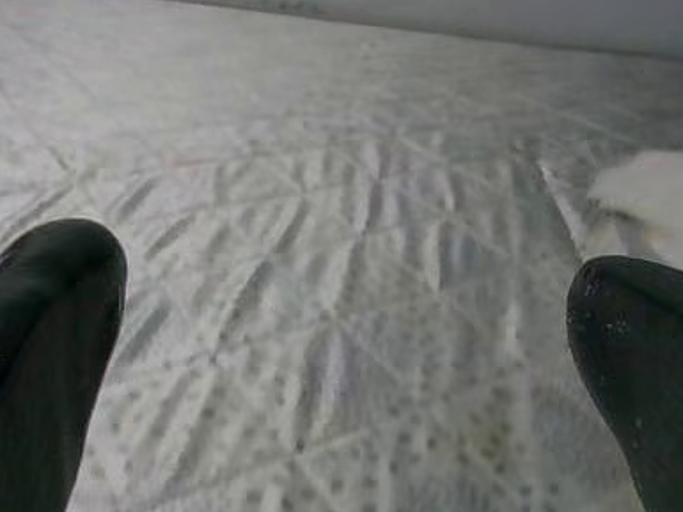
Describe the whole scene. Two dark gripper fingers reach in from the left and right over a pale grey, wrinkled surface with crossing diagonal lines and small dark dots. A whitish object is partly visible at the right edge, and a plain grey area runs along the top. Nothing is held between the fingers.
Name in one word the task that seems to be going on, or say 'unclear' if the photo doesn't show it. Unclear
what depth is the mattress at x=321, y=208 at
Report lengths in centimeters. Approximately 69.8 cm.
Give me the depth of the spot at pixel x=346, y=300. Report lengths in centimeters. Approximately 56.7 cm.
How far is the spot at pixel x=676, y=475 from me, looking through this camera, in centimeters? Approximately 8.1 cm.
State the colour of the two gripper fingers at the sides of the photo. The gripper fingers are black.
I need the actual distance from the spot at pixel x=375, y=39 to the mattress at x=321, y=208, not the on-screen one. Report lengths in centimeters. Approximately 67.3 cm.
